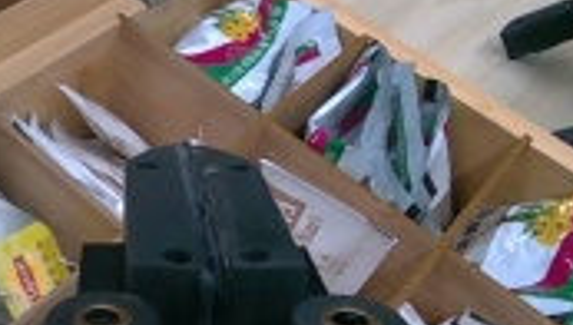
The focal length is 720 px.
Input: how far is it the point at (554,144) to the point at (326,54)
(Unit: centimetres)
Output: 8.9 centimetres.
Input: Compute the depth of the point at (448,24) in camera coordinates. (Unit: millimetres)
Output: 455 millimetres.
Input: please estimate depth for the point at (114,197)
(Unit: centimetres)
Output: 22.5 centimetres.
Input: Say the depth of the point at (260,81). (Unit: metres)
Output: 0.291 metres.
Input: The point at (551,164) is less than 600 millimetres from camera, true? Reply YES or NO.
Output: YES.
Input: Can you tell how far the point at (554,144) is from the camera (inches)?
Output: 11.4 inches.
